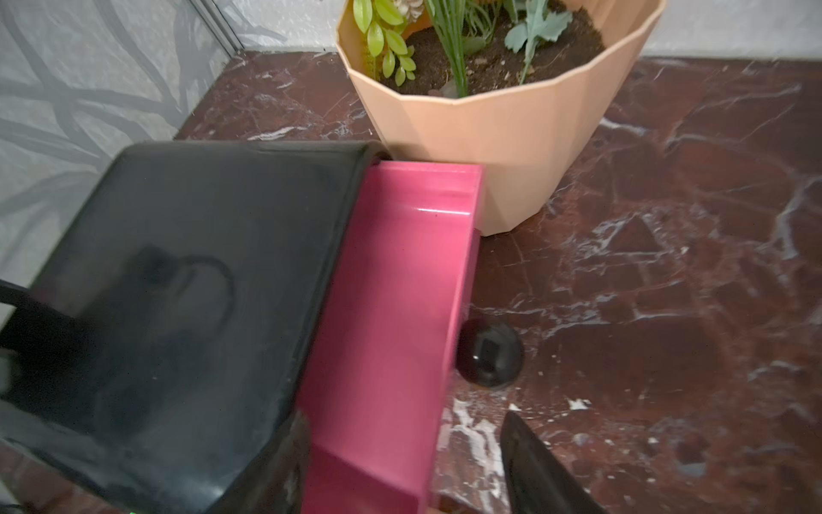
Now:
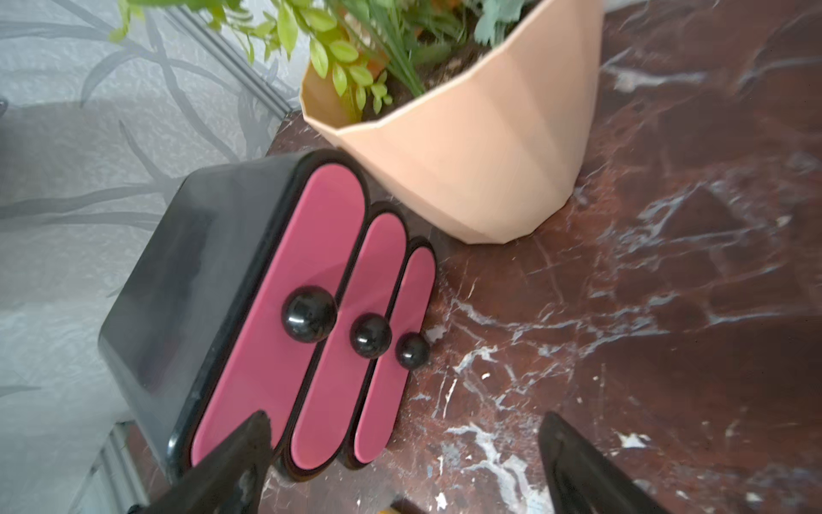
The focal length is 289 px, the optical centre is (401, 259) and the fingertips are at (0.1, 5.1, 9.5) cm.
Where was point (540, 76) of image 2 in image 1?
[588, 101]
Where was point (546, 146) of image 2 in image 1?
[562, 163]
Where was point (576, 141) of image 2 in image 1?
[570, 162]
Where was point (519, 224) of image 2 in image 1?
[509, 222]
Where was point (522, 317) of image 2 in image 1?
[496, 302]
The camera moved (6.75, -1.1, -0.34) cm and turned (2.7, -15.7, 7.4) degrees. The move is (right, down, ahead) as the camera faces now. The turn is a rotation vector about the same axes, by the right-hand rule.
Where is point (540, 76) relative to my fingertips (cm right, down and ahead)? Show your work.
Match in image 1: (588, 101)
Lens distortion: small
With the camera's turn undone = (588, 101) rotated by (-2.7, 15.7, -7.4) degrees = (690, 49)
Parallax in x = 690 − 540 = 150 px
Pixels from centre = 690 − 401 = 289 px
Depth = (focal length × move right − pixels from centre × move ahead) ÷ parallax = (289 × 6.75 − 289 × (-0.34)) ÷ 150 = (1950.75 − (-98.26)) ÷ 150 = 2049.01 ÷ 150 = 13.7 cm
Right of the camera ≈ 6.6 cm
Down from the camera ≈ -8.1 cm
From the fingertips = (right, down, depth) − fingertips = (6.6, -8.1, 13.7) − (0.1, 5.1, 9.5) = (6.5, -13.2, 4.2) cm
Is that point where the fingertips would close? no
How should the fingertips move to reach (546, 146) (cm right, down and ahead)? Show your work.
Match in image 1: (562, 163)
Lens distortion: small
With the camera's turn undone = (562, 163) rotated by (-2.7, 15.7, -7.4) degrees = (666, 129)
Parallax in x = 666 − 546 = 120 px
Pixels from centre = 666 − 401 = 265 px
Depth = (focal length × move right − pixels from centre × move ahead) ÷ parallax = (289 × 6.75 − 265 × (-0.34)) ÷ 120 = (1950.75 − (-90.1)) ÷ 120 = 2040.85 ÷ 120 = 17.0 cm
Right of the camera ≈ 8.6 cm
Down from the camera ≈ -6.2 cm
From the fingertips = (right, down, depth) − fingertips = (8.6, -6.2, 17.0) − (0.1, 5.1, 9.5) = (8.5, -11.3, 7.5) cm
Is that point where the fingertips would close? no
